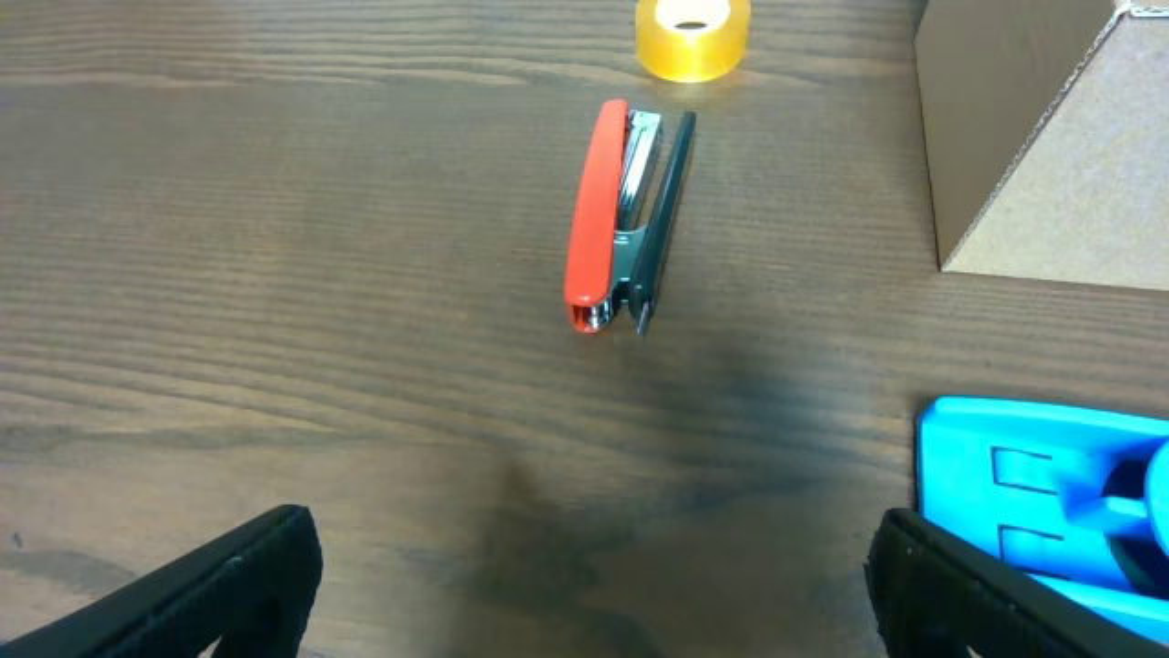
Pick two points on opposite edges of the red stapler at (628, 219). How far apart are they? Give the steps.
Physical size ≈ 3.5 cm
Opposite edges: (576, 208), (669, 229)
Size in pixels = √((669 - 576)² + (229 - 208)²) = 95 px
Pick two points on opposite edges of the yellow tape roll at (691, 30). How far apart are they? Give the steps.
Physical size ≈ 5.0 cm
Opposite edges: (636, 41), (746, 41)
Size in pixels = 746 - 636 = 110 px
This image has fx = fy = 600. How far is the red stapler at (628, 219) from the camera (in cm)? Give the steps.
Depth = focal length × physical size / size in pixels = 600 × 3.5 / 95 = 22.1 cm
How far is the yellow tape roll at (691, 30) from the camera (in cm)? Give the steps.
Depth = focal length × physical size / size in pixels = 600 × 5.0 / 110 = 27.3 cm
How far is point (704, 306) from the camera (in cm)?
21.4
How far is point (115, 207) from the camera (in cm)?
27.3
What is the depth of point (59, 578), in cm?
18.8
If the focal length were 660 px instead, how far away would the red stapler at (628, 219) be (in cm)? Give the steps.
Depth = focal length × physical size / size in pixels = 660 × 3.5 / 95 = 24.3 cm
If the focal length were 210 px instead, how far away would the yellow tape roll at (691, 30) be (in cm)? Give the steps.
Depth = focal length × physical size / size in pixels = 210 × 5.0 / 110 = 9.5 cm
